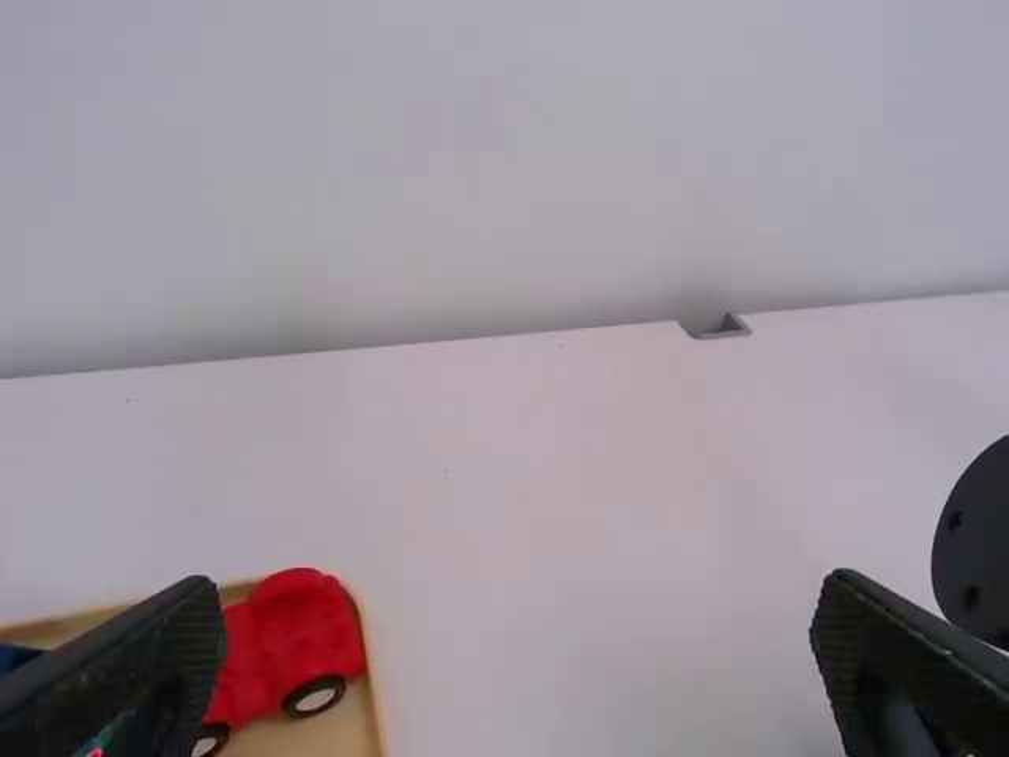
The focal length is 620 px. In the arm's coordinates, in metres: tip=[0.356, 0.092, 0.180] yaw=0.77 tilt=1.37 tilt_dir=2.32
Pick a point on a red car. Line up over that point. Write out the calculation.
Red car: at (292, 639)
Where the gripper would land: below the image
Gap right in the image ≈ -0.085 m
Gap up in the image ≈ 0.092 m
Image right, in the arm's axes = (cos(yaw), sin(yaw)) = (cos(0.77), sin(0.77)) = (0.718, 0.696)
Image up, in the arm's axes = (-sin(yaw), cos(yaw)) = (-0.696, 0.718)
Move = gap right × image right + gap up × image up = -0.085 × (0.718, 0.696) + 0.092 × (-0.696, 0.718) = (-0.125, 0.007) m
Goal = tip + move = (0.356, 0.092) + (-0.125, 0.007) = (0.231, 0.099) m
Length of the move = √((-0.125)² + 0.007²) = 0.125 m
Lined up before the move (within 0.02 m)? 0.125 ≥ 0.02, so no
